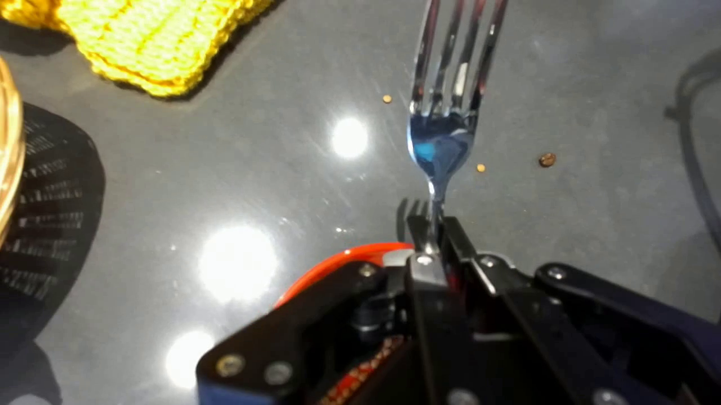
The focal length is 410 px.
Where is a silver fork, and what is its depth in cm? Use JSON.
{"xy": [441, 127], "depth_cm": 15.0}
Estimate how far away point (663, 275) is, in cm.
28.0
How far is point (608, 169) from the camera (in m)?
0.297
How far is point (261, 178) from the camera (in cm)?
25.8
